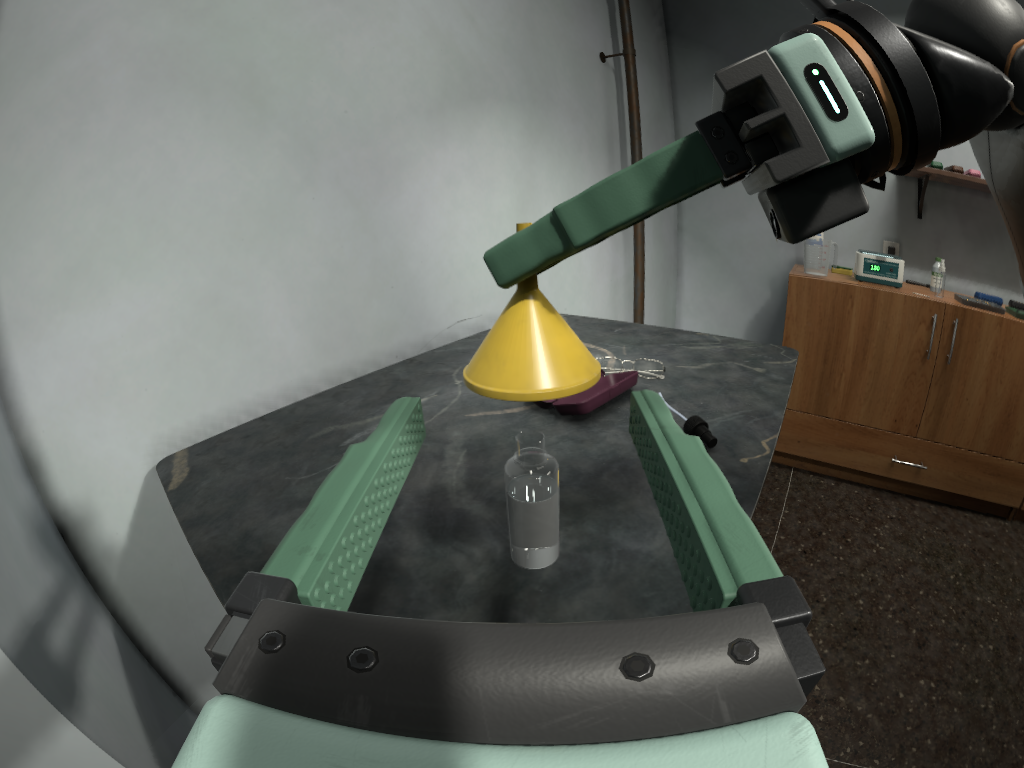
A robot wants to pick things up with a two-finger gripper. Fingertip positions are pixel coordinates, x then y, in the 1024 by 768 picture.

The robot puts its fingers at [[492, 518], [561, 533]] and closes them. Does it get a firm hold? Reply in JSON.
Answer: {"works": true}

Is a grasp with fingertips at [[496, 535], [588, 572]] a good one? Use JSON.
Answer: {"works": false, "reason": "misses"}

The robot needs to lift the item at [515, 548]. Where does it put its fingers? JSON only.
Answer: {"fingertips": [[494, 514], [572, 510]]}

